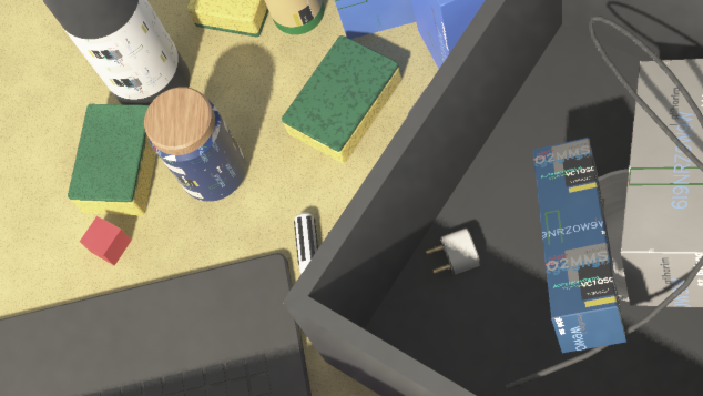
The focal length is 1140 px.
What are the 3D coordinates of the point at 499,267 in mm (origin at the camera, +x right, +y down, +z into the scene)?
(129, 61, 996)

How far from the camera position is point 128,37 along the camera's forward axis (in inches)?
39.28

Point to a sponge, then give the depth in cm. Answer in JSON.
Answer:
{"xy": [113, 161], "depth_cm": 106.2}

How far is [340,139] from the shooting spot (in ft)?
3.412

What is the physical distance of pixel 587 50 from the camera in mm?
1064

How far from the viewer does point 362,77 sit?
1.061 meters

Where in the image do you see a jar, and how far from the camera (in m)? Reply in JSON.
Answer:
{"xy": [195, 143], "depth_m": 0.970}

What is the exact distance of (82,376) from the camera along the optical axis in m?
1.012

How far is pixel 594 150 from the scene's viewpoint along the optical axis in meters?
1.024

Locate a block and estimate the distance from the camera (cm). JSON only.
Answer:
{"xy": [105, 241], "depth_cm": 104.2}

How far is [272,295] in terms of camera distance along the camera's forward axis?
1.012 m

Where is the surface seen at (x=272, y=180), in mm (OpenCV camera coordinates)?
(-74, -17, 1070)

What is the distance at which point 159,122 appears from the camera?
980 millimetres

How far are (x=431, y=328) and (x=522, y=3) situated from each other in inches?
11.20
